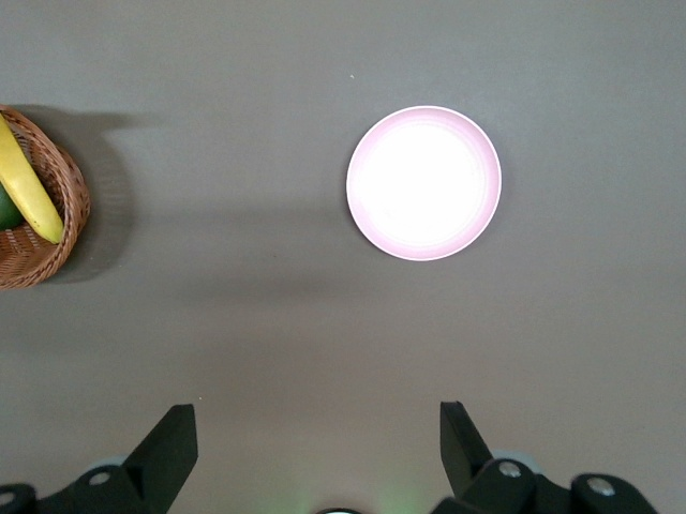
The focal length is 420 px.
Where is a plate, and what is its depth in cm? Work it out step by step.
Position in the image: (422, 186)
Edges: (368, 238), (480, 127)
Apparent size = √((480 − 368)² + (238 − 127)²) = 158 px
True size ≈ 19.7 cm
Depth = focal length × true size / apparent size = 420 × 19.7 / 158 = 52.4 cm
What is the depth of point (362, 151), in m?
0.532
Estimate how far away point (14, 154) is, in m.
0.512
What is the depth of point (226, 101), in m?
0.543
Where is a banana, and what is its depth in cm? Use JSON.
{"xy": [19, 181], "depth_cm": 51.3}
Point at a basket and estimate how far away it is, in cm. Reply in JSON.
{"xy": [29, 259], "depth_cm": 58.6}
